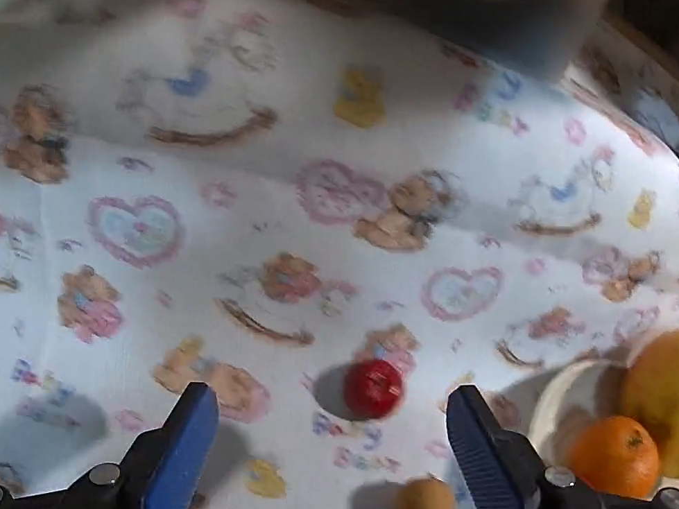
Question: How far away from the viewer does the tangerine seen at (614, 453) sit? (Unit: centimeters) Roughly is fine. Don't use digits.
Answer: fifteen centimetres

Question: Give the depth of the dark red fruit seen at (372, 384) relative to the camera. (Unit: centimeters) Roughly is fine. Don't use digits.
Answer: seventeen centimetres

Question: More than 4 centimetres wide: is that true of the dark red fruit seen at (372, 384)?
Answer: no

